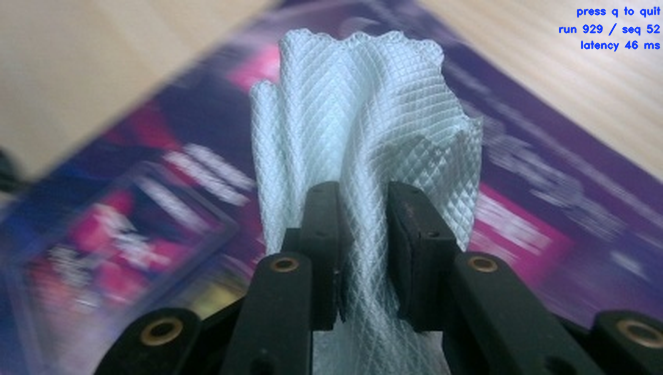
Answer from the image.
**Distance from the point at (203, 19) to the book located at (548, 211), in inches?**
6.7

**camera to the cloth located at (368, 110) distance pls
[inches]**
3.7

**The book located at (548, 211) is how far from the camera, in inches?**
4.5

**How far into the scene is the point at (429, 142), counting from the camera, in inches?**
3.8

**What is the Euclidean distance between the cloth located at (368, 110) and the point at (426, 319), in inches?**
2.2

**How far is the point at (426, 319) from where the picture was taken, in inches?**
2.9

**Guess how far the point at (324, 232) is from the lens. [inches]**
2.9

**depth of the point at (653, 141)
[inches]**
5.2

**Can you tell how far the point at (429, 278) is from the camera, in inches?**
2.8

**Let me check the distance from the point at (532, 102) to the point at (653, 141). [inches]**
2.0

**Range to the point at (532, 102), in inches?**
5.1

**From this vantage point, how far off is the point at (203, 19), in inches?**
6.5

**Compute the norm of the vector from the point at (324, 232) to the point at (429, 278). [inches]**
0.9

